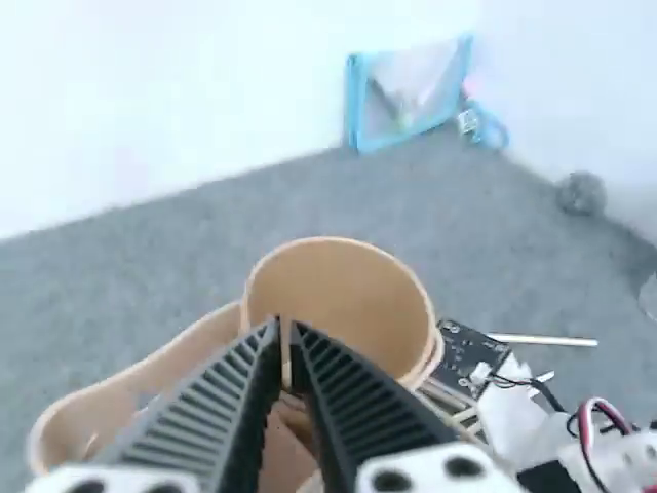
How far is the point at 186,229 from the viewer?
51.8 centimetres

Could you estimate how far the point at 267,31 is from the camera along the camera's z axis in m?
0.551

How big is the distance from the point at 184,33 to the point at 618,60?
0.509 m

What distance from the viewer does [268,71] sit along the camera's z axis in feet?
1.886

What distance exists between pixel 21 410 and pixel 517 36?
2.437 feet

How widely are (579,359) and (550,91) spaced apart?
382mm

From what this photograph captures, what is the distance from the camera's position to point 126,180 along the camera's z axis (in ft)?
1.751

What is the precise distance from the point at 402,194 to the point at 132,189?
32.7cm

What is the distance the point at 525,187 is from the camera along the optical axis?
0.634m

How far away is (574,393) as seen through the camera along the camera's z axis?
1.353ft

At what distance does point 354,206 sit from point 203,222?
0.591ft

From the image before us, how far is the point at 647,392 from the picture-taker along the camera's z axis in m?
0.418

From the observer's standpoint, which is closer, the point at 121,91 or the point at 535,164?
the point at 121,91

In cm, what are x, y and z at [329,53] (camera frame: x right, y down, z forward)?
(1.4, -24.6, 61.2)

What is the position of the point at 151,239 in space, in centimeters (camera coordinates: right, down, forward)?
(-17.9, -0.2, 50.1)

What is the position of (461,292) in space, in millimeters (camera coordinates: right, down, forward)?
(151, 53, 491)

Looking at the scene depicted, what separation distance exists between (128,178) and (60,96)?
108 millimetres

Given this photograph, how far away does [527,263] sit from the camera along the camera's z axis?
1.751 feet

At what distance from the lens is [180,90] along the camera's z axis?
0.524 m
